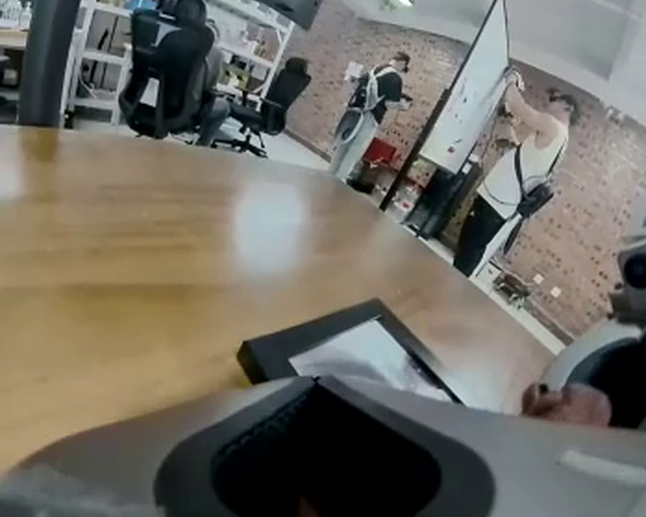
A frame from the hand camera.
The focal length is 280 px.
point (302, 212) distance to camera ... 12 inches
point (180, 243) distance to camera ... 7 inches
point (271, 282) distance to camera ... 7 inches
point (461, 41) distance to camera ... 103 inches
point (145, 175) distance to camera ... 9 inches
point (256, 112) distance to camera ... 95 inches
